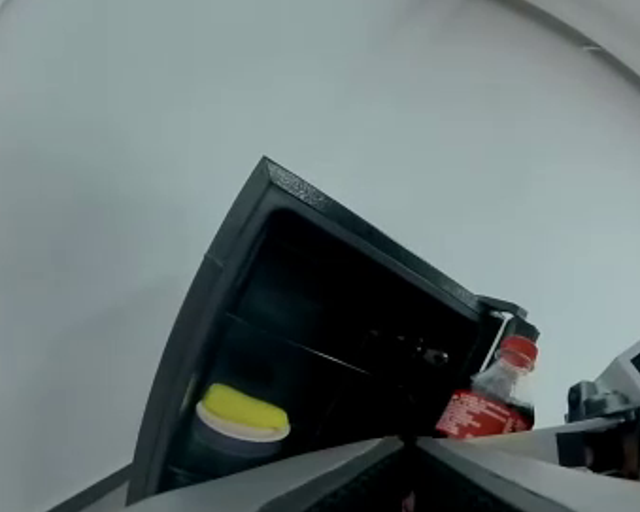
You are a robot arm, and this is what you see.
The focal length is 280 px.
- What distance is the point at x=435, y=118 from the camera at, in inches?
= 40.4
- Figure out whether the point at x=204, y=431 or the point at x=601, y=65 is nearer the camera.
= point at x=204, y=431
- Need depth of the point at x=270, y=189 from the camera. Answer in inches.
= 11.4
